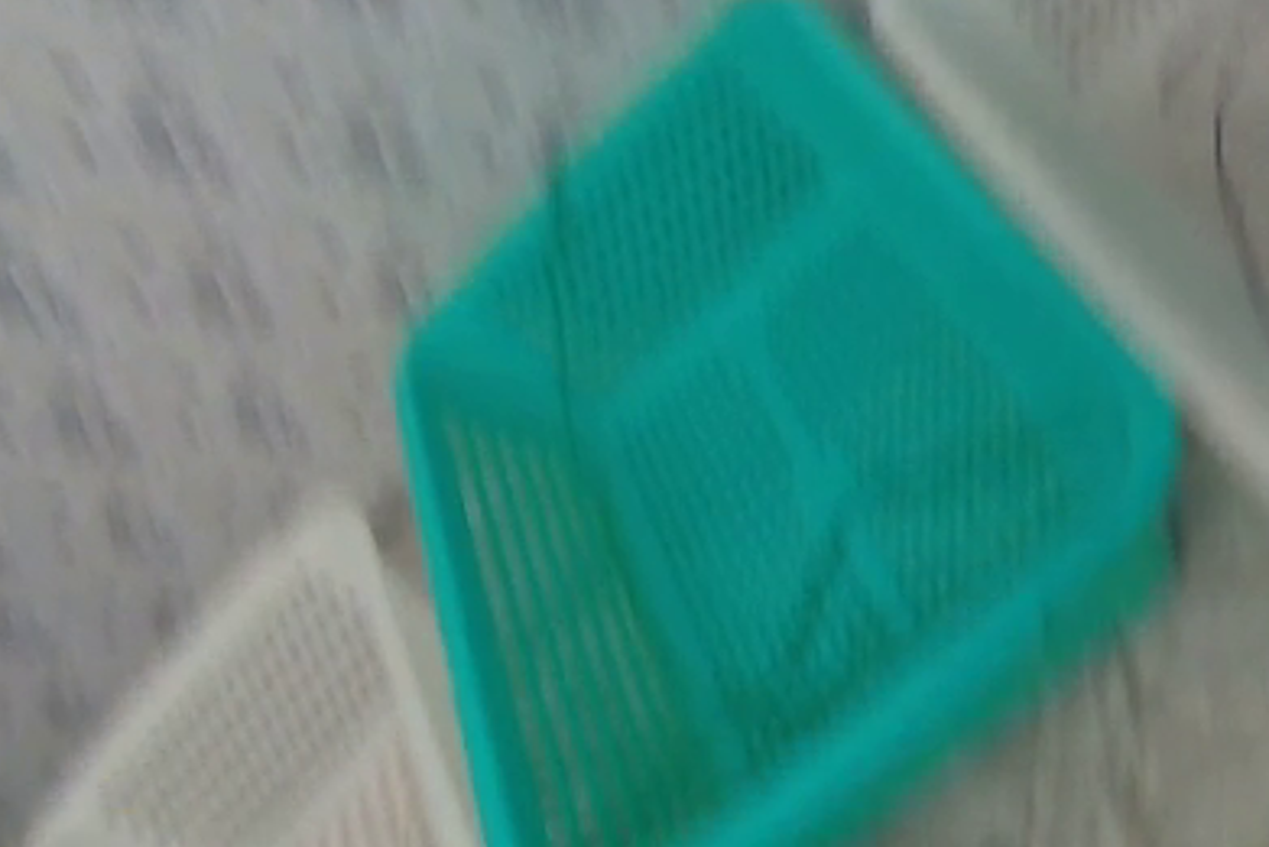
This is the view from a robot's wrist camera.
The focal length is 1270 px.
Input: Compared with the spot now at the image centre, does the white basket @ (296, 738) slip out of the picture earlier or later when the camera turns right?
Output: earlier
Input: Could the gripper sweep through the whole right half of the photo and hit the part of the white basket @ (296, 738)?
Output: no
